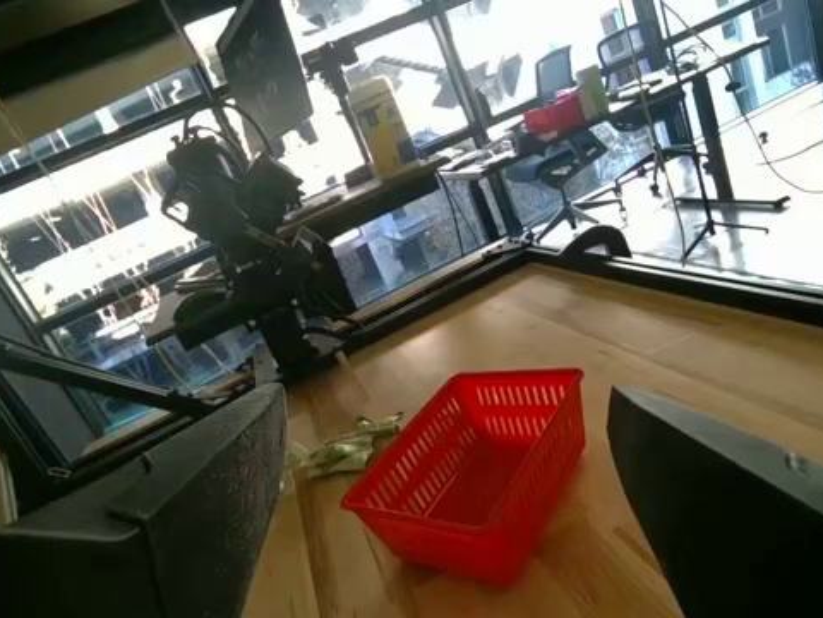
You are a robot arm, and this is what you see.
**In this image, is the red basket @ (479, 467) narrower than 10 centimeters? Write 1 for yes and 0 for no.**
0

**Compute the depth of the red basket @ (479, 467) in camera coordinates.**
41.3 centimeters

